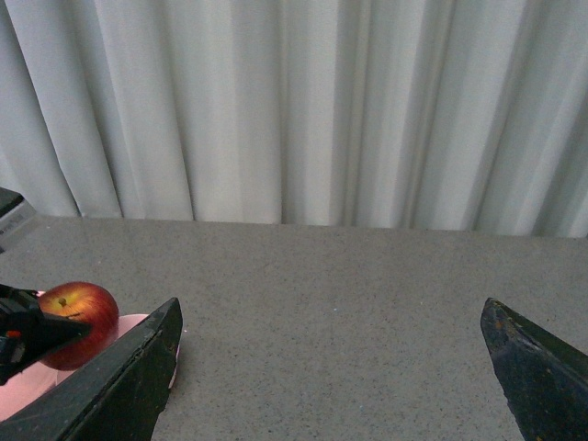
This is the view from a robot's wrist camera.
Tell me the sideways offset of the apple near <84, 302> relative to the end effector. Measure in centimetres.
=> Left by 20.1 cm.
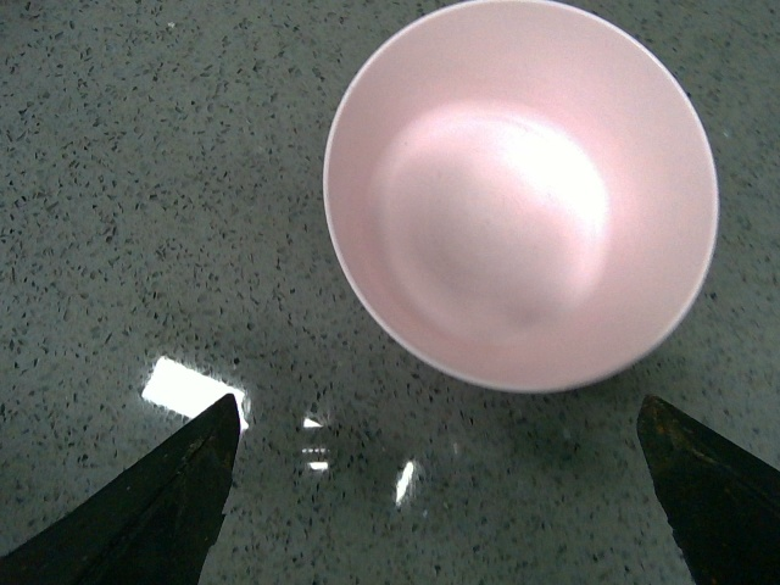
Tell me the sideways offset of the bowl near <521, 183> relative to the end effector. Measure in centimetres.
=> Right by 4.2 cm.
